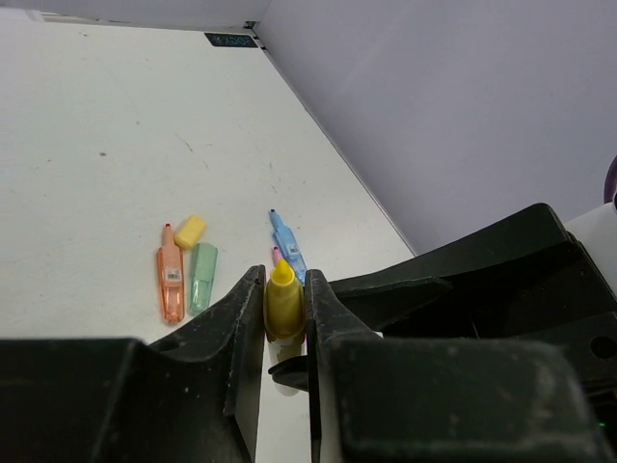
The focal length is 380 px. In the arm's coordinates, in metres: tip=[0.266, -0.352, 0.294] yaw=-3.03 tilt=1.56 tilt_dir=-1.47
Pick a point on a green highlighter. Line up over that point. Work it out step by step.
Green highlighter: at (204, 253)
Where the gripper would land: (133, 415)
Error right in the image ≈ 0.030 m
Error up in the image ≈ 0.174 m
Image right, in the arm's axes = (cos(yaw), sin(yaw)) = (cos(-3.03), sin(-3.03)) = (-0.994, -0.111)
Image up, in the arm's axes = (-sin(yaw), cos(yaw)) = (0.111, -0.994)
Move = error right · image right + error up · image up = 0.030 · (-0.994, -0.111) + 0.174 · (0.111, -0.994) = (-0.011, -0.176) m
New position = tip + move = (0.266, -0.352) + (-0.011, -0.176) = (0.255, -0.528) m
Length of the move = √((-0.011)² + (-0.176)²) = 0.176 m
Lined up before the move (within 0.02 m)? 0.176 ≥ 0.02, so no
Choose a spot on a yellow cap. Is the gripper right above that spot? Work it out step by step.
Yellow cap: at (283, 275)
Where the gripper would land: (133, 415)
Error right in the image ≈ -0.013 m (measured parallel to the ground, though from here the point appears right of the landing spot)
Error up in the image ≈ -0.014 m (measured parallel to the ground, though from here the point appears above the landing spot)
Image right, in the arm's axes = (cos(yaw), sin(yaw)) = (cos(-3.03), sin(-3.03)) = (-0.994, -0.111)
Image up, in the arm's axes = (-sin(yaw), cos(yaw)) = (0.111, -0.994)
Move = error right · image right + error up · image up = -0.013 · (-0.994, -0.111) + (-0.014) · (0.111, -0.994) = (0.011, 0.015) m
New position = tip + move = (0.266, -0.352) + (0.011, 0.015) = (0.277, -0.337) m
Length of the move = √(0.011² + 0.015²) = 0.019 m
Lined up (within 0.02 m)? 0.019 < 0.02, so yes
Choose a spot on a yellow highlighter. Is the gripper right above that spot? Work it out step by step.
Yellow highlighter: at (189, 233)
Where the gripper would land: (133, 415)
Error right in the image ≈ 0.007 m
Error up in the image ≈ 0.188 m
Image right, in the arm's axes = (cos(yaw), sin(yaw)) = (cos(-3.03), sin(-3.03)) = (-0.994, -0.111)
Image up, in the arm's axes = (-sin(yaw), cos(yaw)) = (0.111, -0.994)
Move = error right · image right + error up · image up = 0.007 · (-0.994, -0.111) + 0.188 · (0.111, -0.994) = (0.014, -0.188) m
New position = tip + move = (0.266, -0.352) + (0.014, -0.188) = (0.280, -0.540) m
Length of the move = √(0.014² + (-0.188)²) = 0.189 m
Lined up (within 0.02 m)? 0.189 ≥ 0.02, so no
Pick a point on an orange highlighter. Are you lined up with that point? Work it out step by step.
Orange highlighter: at (170, 259)
Where the gripper would land: (133, 415)
Error right in the image ≈ -0.006 m (measured parallel to the ground, though from here the point appears right of the landing spot)
Error up in the image ≈ 0.153 m
Image right, in the arm's axes = (cos(yaw), sin(yaw)) = (cos(-3.03), sin(-3.03)) = (-0.994, -0.111)
Image up, in the arm's axes = (-sin(yaw), cos(yaw)) = (0.111, -0.994)
Move = error right · image right + error up · image up = -0.006 · (-0.994, -0.111) + 0.153 · (0.111, -0.994) = (0.023, -0.151) m
New position = tip + move = (0.266, -0.352) + (0.023, -0.151) = (0.289, -0.503) m
Length of the move = √(0.023² + (-0.151)²) = 0.153 m
Lined up (within 0.02 m)? 0.153 ≥ 0.02, so no
